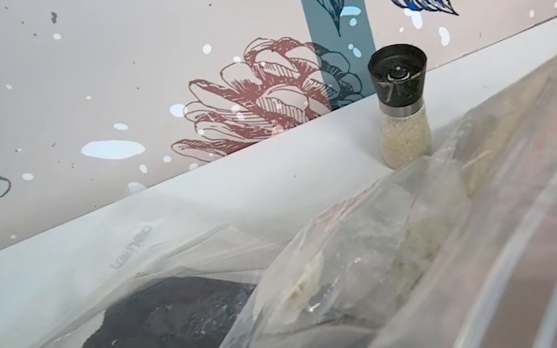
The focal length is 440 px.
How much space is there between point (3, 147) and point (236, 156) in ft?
0.825

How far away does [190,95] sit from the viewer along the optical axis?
1.988ft

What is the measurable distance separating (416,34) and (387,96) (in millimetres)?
239

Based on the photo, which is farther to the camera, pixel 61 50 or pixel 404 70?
pixel 61 50

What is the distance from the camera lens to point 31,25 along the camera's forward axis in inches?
20.60

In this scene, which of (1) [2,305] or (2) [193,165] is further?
(2) [193,165]

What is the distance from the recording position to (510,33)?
0.665 m

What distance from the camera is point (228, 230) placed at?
53.7cm

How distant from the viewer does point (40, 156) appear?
607 mm

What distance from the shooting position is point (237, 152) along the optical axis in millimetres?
626

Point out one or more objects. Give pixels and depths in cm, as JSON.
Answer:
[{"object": "small grinder", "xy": [399, 101], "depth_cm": 45.2}]

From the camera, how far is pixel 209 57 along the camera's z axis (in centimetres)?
58.5

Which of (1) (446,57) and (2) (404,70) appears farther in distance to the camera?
(1) (446,57)

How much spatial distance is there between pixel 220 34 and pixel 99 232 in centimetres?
26.9

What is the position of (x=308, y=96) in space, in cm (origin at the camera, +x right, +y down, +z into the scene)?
(4.8, -10.5, 64.6)

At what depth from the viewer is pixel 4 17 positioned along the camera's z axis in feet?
1.684

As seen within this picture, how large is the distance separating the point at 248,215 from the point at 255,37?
0.212 m

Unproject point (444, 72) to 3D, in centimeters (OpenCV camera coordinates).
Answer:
(24.7, -14.3, 61.5)
